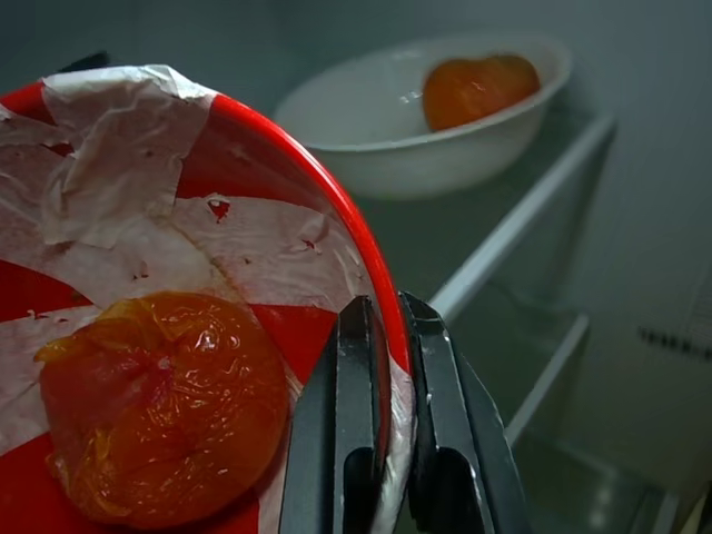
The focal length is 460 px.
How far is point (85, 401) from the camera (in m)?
0.12
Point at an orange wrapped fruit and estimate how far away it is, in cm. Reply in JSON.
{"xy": [160, 417], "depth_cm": 11.4}
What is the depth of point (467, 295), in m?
0.20
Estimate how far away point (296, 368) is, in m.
0.13
